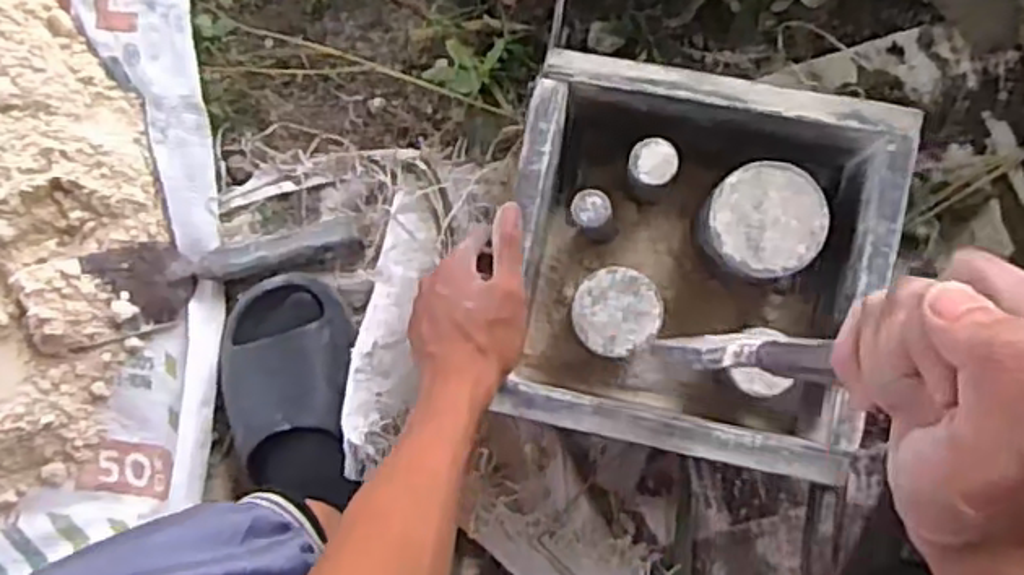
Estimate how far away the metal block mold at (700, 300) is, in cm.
62.8
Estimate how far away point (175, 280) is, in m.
0.70
